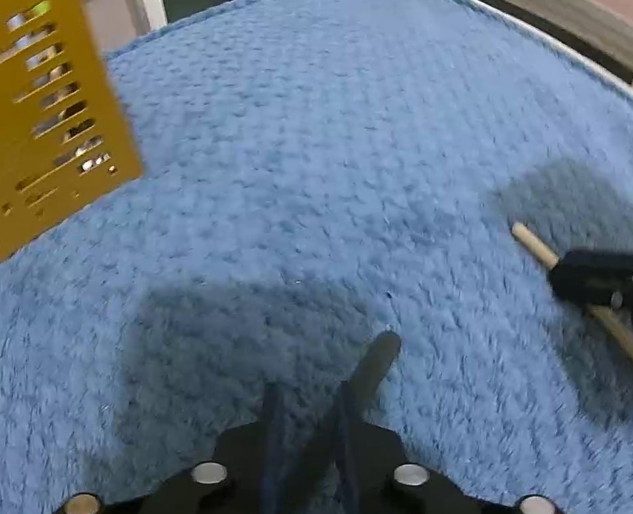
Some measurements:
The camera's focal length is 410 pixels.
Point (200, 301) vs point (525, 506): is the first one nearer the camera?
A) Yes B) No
B
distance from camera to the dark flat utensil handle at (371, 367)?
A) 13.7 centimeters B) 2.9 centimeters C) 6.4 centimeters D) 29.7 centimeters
A
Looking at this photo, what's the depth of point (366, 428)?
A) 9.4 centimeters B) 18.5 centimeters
A
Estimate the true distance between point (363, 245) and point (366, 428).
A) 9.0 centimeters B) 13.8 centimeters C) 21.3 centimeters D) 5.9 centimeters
A
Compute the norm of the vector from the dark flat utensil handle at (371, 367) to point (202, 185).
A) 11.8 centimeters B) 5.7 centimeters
A
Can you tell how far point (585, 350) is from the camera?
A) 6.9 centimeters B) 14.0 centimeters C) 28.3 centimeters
B
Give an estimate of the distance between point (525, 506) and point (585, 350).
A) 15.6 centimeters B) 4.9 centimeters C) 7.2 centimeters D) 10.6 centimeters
D
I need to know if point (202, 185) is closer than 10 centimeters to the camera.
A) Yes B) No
B
